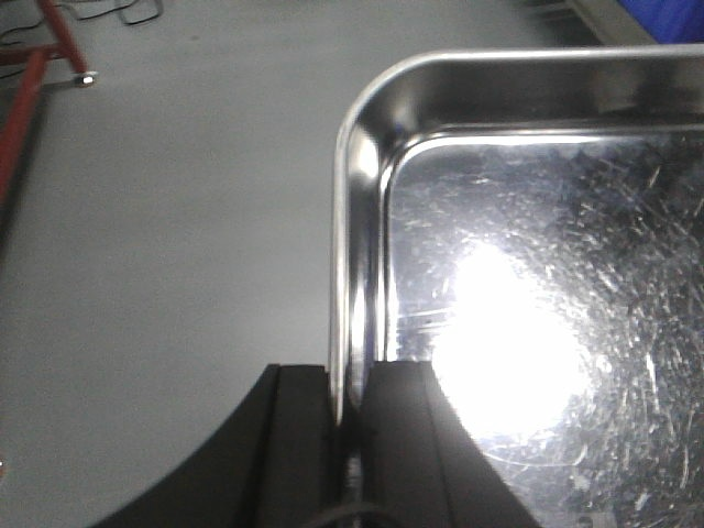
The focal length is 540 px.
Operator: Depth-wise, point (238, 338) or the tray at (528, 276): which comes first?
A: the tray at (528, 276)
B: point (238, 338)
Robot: A: the tray at (528, 276)
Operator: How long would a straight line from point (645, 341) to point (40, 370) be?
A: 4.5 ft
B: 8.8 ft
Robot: A: 4.5 ft
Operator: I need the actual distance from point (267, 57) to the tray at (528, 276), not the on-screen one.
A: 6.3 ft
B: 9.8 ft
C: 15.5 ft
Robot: A: 6.3 ft
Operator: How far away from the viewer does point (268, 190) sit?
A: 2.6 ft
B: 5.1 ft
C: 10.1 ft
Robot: B: 5.1 ft
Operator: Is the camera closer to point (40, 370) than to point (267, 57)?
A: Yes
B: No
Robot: A: Yes
